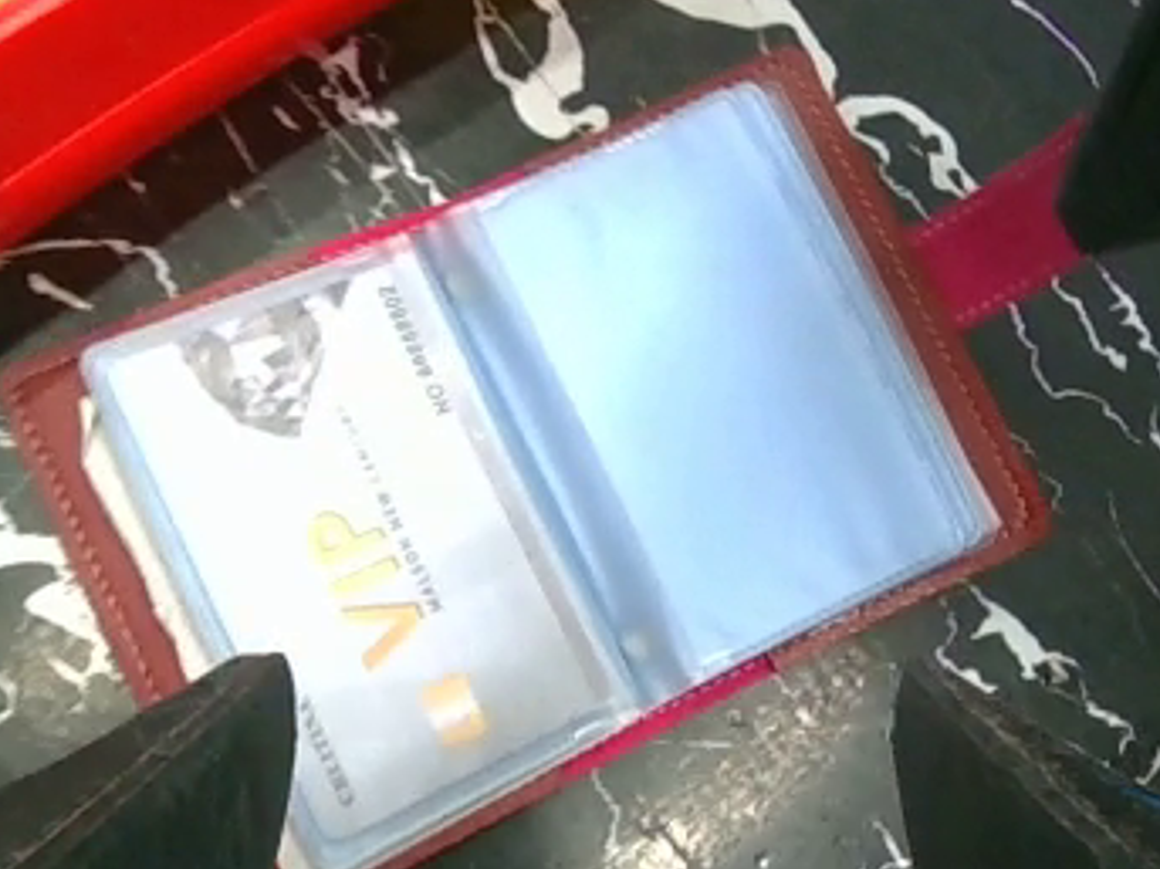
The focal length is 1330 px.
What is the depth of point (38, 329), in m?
0.23
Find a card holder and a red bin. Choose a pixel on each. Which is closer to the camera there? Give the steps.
Card holder: pixel (718, 356), depth ≈ 24.3 cm
Red bin: pixel (194, 1), depth ≈ 20.1 cm
Comparison: 20.1 < 24.3
Closer: red bin
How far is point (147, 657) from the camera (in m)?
0.22
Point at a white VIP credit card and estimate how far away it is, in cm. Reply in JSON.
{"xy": [356, 576], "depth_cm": 21.8}
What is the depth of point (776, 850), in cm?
24.0
